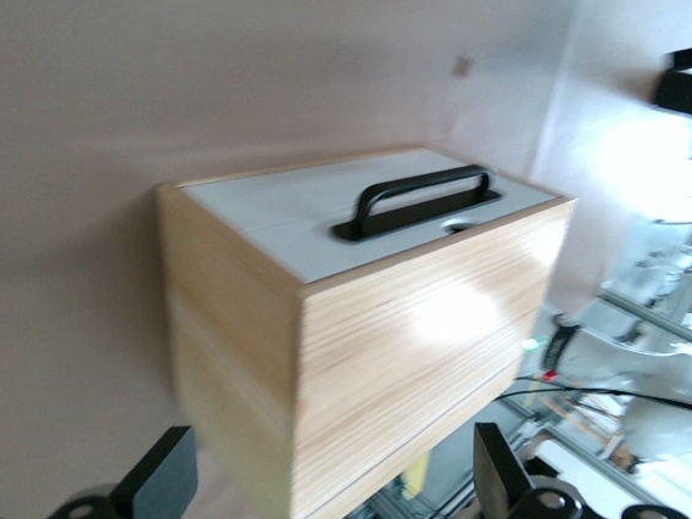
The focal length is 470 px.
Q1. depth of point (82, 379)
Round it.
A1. It's 0.43 m away.

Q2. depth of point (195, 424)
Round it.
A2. It's 0.48 m away.

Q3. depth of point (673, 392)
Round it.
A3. It's 0.82 m away.

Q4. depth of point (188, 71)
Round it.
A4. It's 0.37 m away.

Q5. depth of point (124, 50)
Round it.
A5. It's 0.34 m away.

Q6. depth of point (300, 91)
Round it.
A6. It's 0.45 m away.

